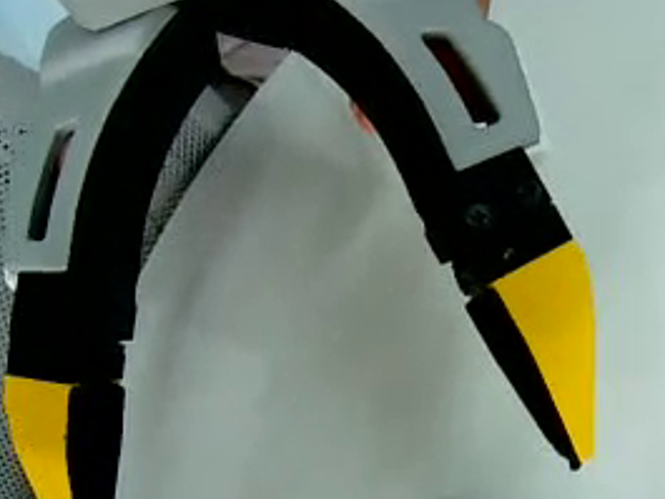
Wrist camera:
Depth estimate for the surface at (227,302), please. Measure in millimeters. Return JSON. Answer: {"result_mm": 227}
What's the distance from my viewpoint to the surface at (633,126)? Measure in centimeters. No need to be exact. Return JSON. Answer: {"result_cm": 22}
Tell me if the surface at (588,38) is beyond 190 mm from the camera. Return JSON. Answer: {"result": true}
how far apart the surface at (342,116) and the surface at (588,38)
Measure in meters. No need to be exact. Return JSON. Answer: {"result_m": 0.14}
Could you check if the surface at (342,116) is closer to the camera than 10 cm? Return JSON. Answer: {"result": false}
